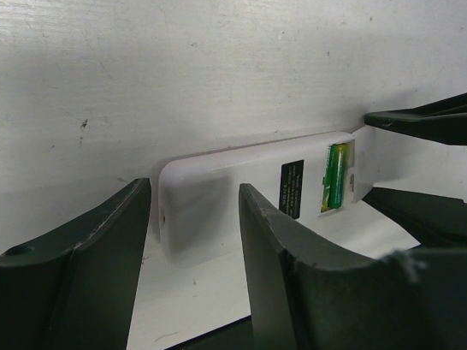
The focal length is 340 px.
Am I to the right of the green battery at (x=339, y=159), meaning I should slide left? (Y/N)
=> N
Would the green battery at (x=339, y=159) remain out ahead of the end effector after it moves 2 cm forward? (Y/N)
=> Y
